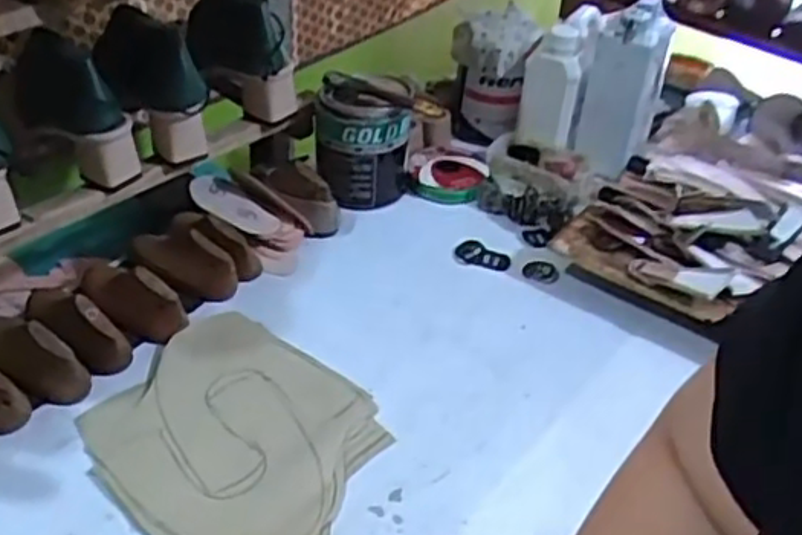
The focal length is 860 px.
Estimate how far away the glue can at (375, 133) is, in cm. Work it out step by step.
Endpoints: (368, 77), (368, 210)
True span ≈ 15.4 cm
Span in the image = 210 − 77 = 133 px
Distance = focal length × true span ÷ span in the image = 860 × 15.4 ÷ 133 = 99.6 cm
